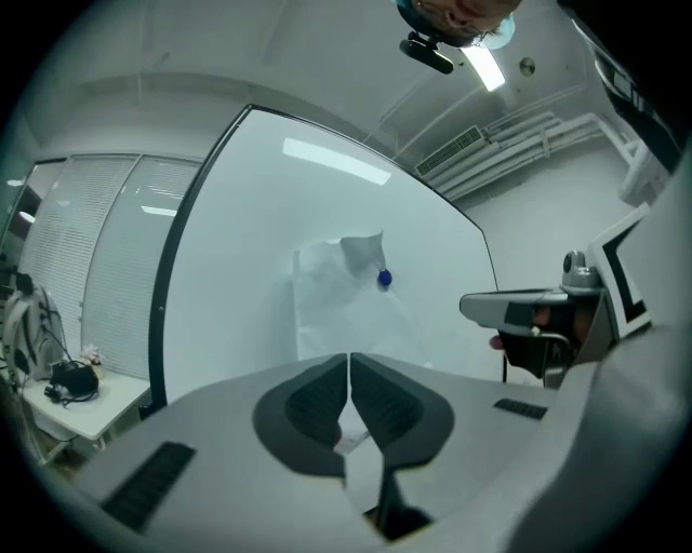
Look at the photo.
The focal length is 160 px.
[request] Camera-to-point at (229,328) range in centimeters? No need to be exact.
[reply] 16cm
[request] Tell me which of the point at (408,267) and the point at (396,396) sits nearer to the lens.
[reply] the point at (396,396)
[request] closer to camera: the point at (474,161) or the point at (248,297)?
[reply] the point at (248,297)
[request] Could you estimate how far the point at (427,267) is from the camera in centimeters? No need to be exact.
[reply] 37cm
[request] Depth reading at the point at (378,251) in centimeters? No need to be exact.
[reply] 28cm
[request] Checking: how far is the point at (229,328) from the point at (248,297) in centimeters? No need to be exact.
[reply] 4cm
